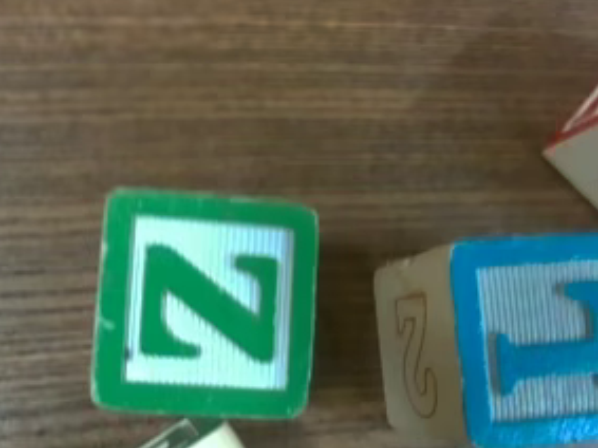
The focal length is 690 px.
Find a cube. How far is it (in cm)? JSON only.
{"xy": [510, 341], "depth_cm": 10.0}
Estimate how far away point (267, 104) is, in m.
0.132
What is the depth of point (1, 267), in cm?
12.4
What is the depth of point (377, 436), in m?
0.131
